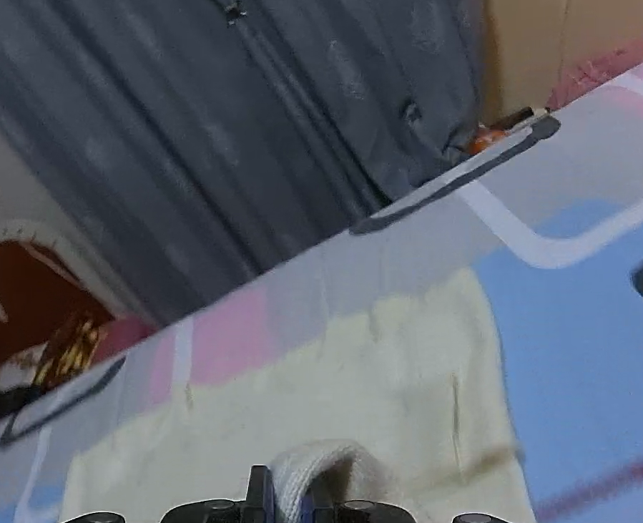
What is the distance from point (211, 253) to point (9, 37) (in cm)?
80.7

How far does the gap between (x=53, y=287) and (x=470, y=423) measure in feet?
4.874

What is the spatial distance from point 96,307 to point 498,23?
4.536 ft

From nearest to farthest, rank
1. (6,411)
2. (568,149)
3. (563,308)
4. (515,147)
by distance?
(563,308) → (568,149) → (515,147) → (6,411)

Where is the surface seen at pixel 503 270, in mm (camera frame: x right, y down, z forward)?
(135, 4, 380)

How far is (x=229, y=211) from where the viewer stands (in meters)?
1.375

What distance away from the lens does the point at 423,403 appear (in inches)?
12.28

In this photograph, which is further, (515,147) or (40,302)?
(40,302)

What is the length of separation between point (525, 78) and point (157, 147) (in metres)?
0.954

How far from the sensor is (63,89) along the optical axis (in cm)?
118.4

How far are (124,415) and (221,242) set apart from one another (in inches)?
36.29

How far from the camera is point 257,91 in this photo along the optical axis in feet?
4.230

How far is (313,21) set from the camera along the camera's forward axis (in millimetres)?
1163

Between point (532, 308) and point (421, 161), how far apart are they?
3.214 ft

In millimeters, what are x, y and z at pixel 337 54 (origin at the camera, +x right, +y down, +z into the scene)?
(43, -494, 1196)

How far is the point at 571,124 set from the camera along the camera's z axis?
0.483 metres

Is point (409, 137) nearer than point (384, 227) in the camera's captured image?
No

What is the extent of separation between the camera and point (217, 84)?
4.149 ft

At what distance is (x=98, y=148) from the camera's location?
4.127 ft

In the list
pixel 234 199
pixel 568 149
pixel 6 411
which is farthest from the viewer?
pixel 234 199

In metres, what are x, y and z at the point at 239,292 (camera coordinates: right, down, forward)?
(-0.091, 0.034, 0.583)

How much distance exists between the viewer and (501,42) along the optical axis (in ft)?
4.018

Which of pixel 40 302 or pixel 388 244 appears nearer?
pixel 388 244
